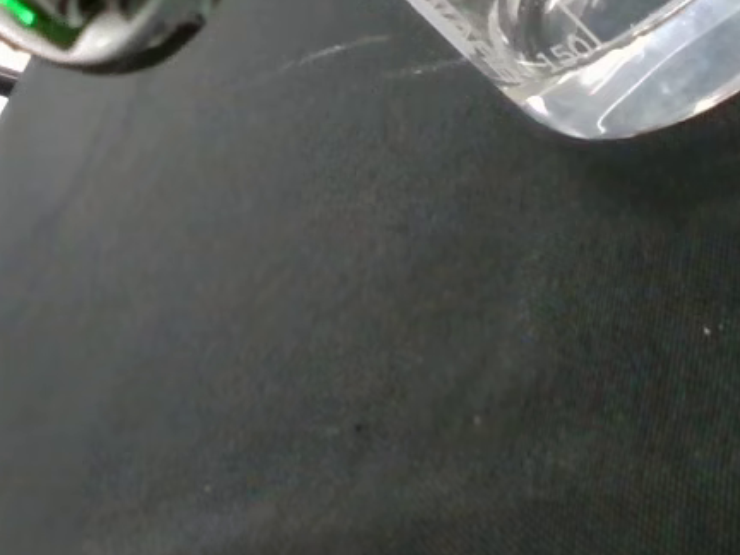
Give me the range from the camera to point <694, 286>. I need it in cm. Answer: I'd estimate 13.5 cm.
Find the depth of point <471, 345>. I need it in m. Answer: Point <471, 345> sits about 0.162 m away.
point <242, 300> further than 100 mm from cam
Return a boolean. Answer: true
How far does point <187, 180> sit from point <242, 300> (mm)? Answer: Around 84 mm, point to point.
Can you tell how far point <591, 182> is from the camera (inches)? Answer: 6.4 in or so.
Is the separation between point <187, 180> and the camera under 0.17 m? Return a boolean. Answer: false
